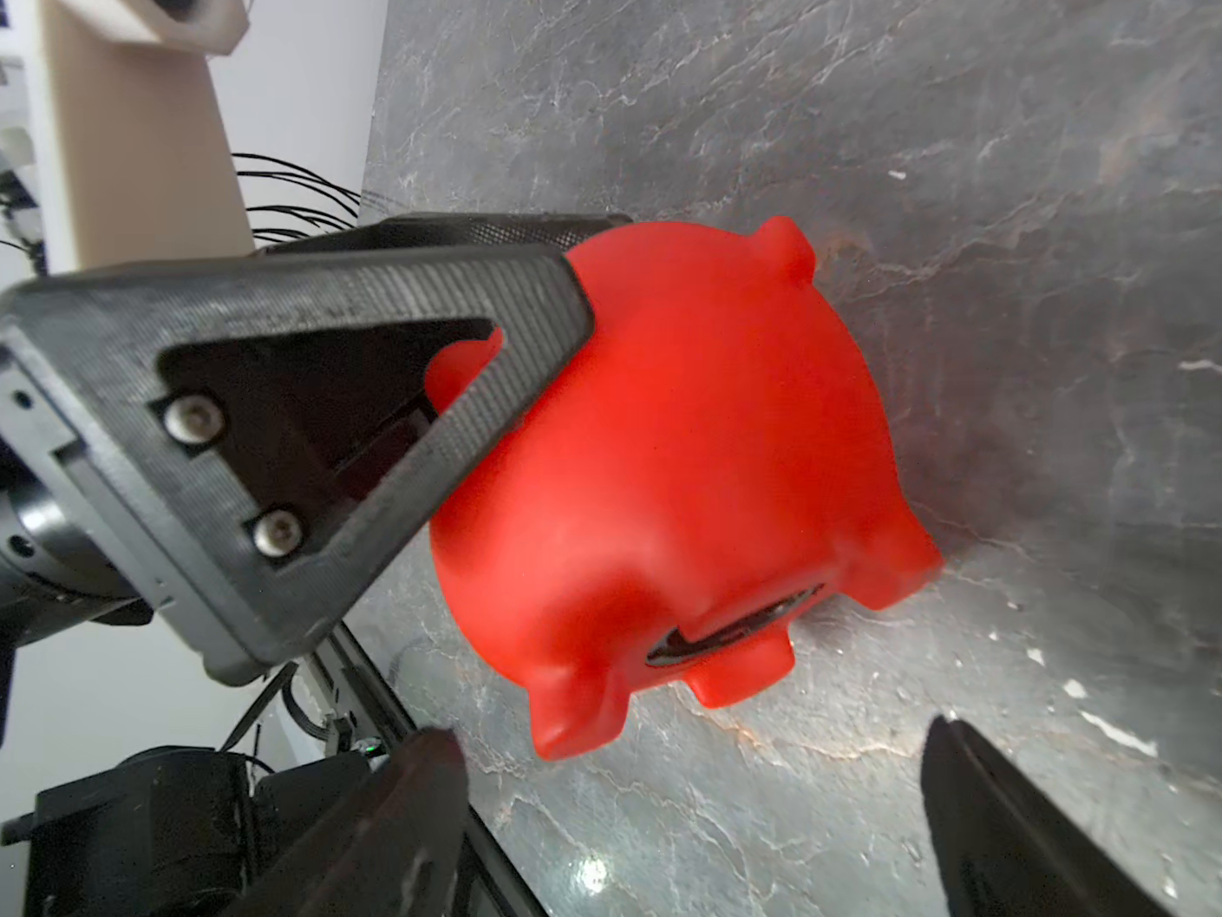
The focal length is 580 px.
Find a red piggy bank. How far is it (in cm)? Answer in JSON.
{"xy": [683, 500], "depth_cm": 9.8}
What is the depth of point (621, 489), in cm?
9.7
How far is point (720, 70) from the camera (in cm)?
22.1
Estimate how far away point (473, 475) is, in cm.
10.4
